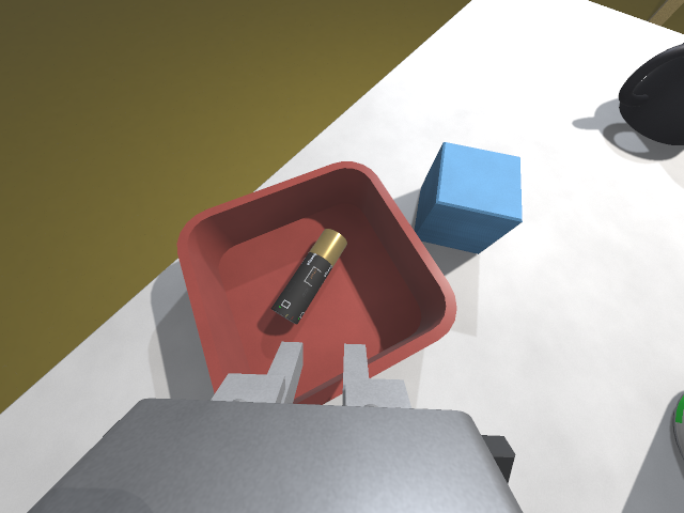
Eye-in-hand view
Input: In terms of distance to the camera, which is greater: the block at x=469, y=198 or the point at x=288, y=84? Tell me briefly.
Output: the point at x=288, y=84
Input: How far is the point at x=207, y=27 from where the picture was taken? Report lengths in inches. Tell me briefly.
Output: 70.3 inches.
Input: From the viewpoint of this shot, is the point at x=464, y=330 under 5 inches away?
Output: no
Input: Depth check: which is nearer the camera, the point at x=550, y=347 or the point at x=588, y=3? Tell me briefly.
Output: The point at x=550, y=347 is closer to the camera.
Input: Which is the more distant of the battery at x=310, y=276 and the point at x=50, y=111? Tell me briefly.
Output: The farther one is the point at x=50, y=111.
